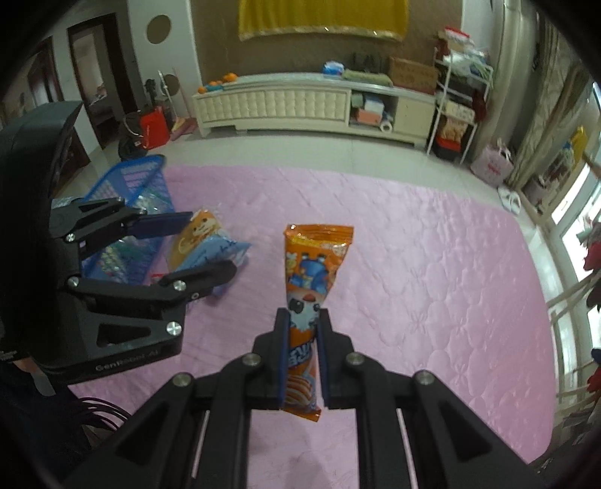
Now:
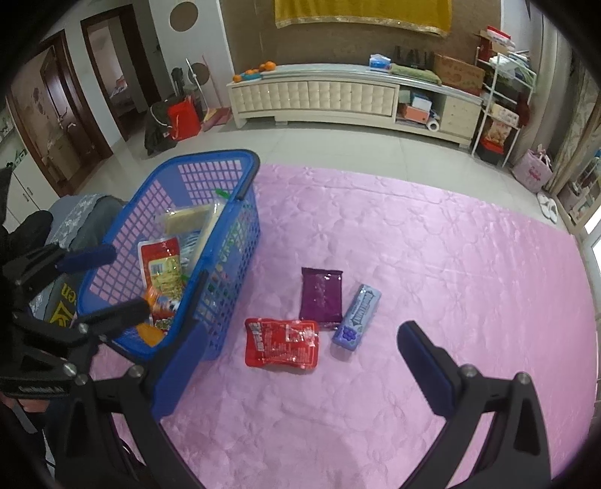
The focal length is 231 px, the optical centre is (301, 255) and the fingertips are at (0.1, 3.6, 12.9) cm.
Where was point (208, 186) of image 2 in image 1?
[142, 183]
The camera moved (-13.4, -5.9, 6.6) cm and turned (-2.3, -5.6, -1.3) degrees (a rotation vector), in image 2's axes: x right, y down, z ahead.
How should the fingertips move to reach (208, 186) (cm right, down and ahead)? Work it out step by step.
In image 1: (142, 183)
Lens distortion: too large to triangulate
Estimated depth ≈ 31.0 cm
Right of the camera ≈ -13.8 cm
Down from the camera ≈ -10.2 cm
From the fingertips = (right, down, depth) - fingertips = (-13.8, -10.2, 31.0) - (0.1, 3.6, 12.9) = (-13.9, -13.8, 18.1) cm
Would the fingertips close on that exact spot? no
